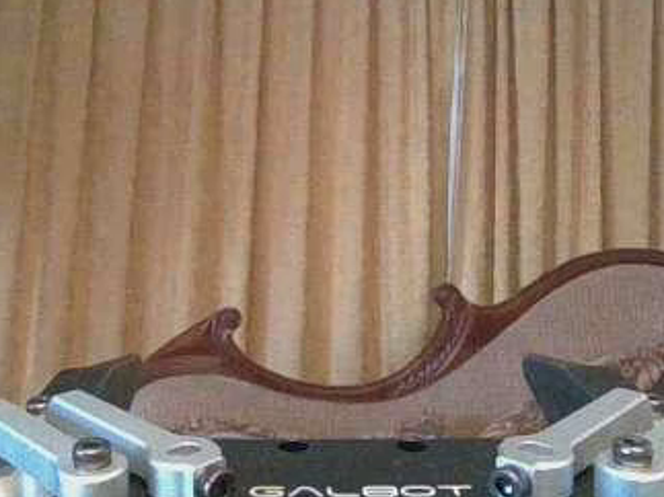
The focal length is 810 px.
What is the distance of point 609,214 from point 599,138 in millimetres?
254

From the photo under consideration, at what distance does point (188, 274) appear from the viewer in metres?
2.479

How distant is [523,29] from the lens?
8.712 ft

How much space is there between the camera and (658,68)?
2733 mm

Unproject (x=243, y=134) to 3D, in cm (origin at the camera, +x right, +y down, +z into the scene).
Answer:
(-27.8, -35.9, 251.0)

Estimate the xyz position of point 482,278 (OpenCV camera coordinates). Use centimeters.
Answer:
(47.4, 9.1, 262.0)

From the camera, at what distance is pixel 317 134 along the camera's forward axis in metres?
2.548

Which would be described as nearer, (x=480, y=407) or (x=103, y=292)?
(x=480, y=407)

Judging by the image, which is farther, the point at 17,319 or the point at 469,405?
the point at 17,319

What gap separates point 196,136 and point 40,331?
0.767 metres

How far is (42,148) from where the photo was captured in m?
2.438

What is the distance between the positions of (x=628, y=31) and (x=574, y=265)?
1.031 m

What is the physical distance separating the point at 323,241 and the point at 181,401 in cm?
82.6

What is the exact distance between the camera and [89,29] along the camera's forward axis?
2.448m

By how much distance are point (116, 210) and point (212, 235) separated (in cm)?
30.8

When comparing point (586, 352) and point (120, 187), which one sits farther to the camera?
point (120, 187)

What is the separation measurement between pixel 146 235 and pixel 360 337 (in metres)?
0.742

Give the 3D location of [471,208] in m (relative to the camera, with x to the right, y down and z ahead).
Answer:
(0.441, -0.131, 2.594)

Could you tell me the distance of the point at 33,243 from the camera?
2.446m

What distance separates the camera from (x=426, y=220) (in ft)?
8.433

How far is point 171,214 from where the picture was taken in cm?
248.3
